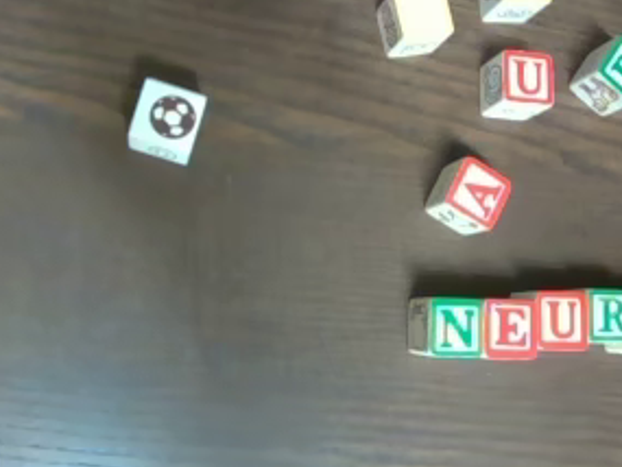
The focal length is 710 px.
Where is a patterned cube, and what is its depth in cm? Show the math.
Position in the image: (520, 70)
Opposite edges: (481, 85), (553, 85)
Size in the image = 553 - 481 = 72 px
True size ~ 3.9 cm
Distance from the camera = focal length * true size / size in the image = 710 * 3.9 / 72 = 38.5 cm
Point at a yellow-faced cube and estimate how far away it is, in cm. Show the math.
Position in the image: (413, 14)
Opposite edges: (381, 25), (450, 13)
Size in the image = sqrt((450 - 381)**2 + (25 - 13)**2) = 70 px
True size ~ 3.7 cm
Distance from the camera = focal length * true size / size in the image = 710 * 3.7 / 70 = 37.5 cm
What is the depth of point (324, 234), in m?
0.378
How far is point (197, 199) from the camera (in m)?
0.363
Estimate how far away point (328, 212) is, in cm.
38.0
